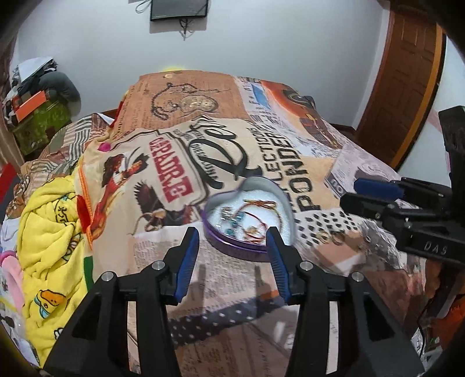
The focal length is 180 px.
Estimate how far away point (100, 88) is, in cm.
98.7
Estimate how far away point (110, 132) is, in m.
0.499
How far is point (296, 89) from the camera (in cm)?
143.7
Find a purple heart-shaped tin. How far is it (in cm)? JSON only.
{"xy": [286, 210], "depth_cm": 19.6}
